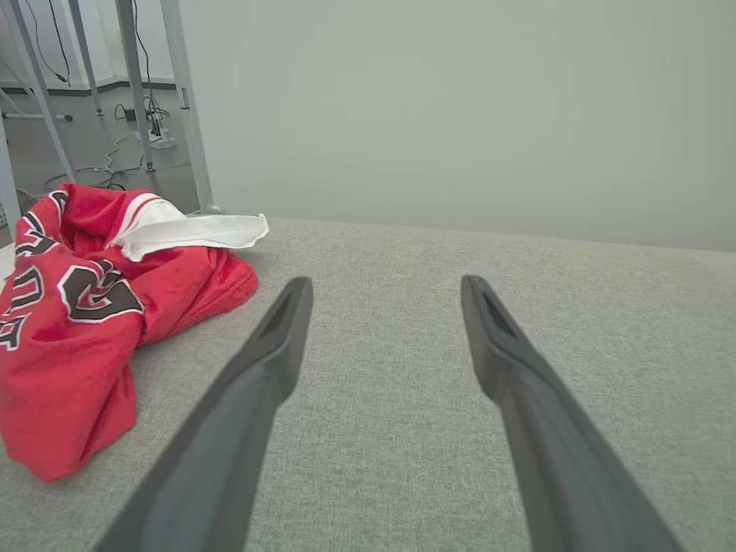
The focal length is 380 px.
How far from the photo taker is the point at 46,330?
0.204 meters

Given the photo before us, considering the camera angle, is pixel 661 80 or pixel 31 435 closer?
pixel 31 435

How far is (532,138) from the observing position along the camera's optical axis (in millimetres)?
595

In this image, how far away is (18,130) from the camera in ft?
6.196

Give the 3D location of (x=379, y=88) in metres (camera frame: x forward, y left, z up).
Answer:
(0.574, -0.017, 0.294)

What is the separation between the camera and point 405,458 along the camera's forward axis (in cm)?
21.6

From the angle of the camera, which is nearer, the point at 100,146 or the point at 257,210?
the point at 257,210

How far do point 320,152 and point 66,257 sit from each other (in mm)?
468

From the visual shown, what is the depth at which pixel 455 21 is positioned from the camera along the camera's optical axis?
20.14 inches

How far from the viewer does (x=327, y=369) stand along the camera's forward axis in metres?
0.262

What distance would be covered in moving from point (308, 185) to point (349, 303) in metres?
0.424

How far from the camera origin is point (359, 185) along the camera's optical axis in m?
0.673

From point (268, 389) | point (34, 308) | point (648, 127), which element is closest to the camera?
point (268, 389)

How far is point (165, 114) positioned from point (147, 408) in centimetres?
242.4

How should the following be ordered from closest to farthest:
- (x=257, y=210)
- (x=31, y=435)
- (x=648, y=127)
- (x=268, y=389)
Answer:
(x=268, y=389) < (x=31, y=435) < (x=648, y=127) < (x=257, y=210)

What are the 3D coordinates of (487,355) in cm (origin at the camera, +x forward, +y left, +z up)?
(8.2, -2.6, -1.7)

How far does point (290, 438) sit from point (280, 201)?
0.556 meters

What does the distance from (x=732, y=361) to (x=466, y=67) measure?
48.3 centimetres

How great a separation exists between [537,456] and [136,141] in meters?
2.200

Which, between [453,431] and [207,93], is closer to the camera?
[453,431]

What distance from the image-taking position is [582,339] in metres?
0.295

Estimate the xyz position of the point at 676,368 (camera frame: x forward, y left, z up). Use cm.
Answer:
(27.6, -23.3, -7.0)

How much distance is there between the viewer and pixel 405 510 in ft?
0.642
